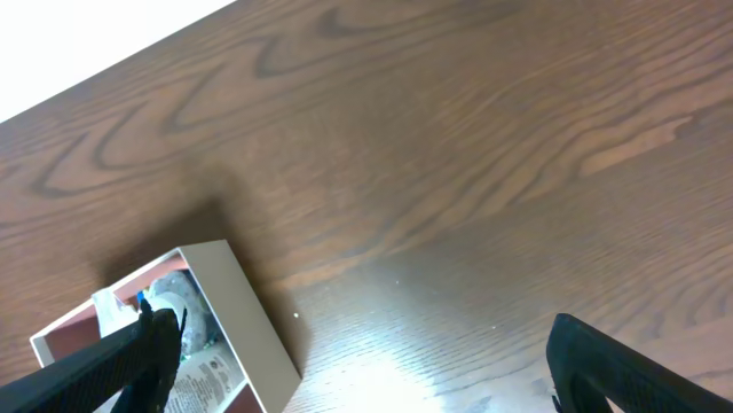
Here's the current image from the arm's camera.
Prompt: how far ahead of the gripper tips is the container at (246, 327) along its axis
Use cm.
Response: 22.6cm

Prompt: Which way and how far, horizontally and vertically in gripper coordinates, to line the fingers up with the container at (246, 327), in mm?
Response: 123mm to the left and 205mm down

